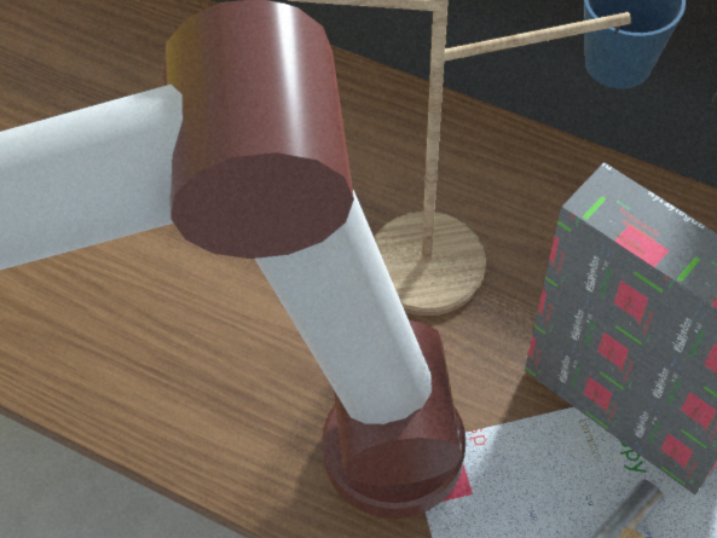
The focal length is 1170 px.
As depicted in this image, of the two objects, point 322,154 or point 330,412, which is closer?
point 322,154

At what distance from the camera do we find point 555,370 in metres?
1.134

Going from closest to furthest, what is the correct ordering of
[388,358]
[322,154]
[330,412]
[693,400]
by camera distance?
[322,154] → [388,358] → [693,400] → [330,412]

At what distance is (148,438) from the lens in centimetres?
115.6

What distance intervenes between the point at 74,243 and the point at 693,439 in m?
0.604

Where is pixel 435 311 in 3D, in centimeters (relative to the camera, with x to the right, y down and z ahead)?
(8.0, 4.4, 121.2)

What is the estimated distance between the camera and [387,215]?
128.8 centimetres

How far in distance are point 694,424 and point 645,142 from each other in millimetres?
517

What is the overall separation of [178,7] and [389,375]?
0.721 metres

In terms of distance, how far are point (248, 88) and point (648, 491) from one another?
0.628m

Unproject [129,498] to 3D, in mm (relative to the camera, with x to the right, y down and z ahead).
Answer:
(-359, 361, 1842)

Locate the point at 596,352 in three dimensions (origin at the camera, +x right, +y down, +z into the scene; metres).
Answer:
(0.214, 0.075, 1.054)

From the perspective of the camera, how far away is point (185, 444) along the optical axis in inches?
45.35

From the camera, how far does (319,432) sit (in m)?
1.156

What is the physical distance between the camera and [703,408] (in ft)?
3.258

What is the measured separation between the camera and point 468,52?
96.8 cm

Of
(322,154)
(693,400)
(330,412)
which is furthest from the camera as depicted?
(330,412)

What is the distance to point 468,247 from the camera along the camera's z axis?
1.248 meters

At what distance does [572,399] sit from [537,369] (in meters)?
0.045

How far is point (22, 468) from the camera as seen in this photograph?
6.143 feet

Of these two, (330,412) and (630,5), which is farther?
(330,412)

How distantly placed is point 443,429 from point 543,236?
13.87 inches

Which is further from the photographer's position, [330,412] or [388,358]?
[330,412]
